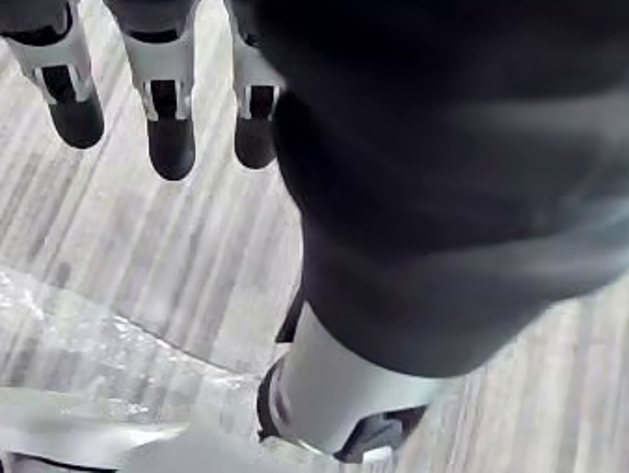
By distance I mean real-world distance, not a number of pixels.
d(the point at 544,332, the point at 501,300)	885 millimetres.
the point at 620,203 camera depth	66 millimetres.
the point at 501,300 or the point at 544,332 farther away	The point at 544,332.
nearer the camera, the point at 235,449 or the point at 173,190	The point at 235,449.
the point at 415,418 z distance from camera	160 millimetres.
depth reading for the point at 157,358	582 millimetres.
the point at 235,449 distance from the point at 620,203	197 millimetres.
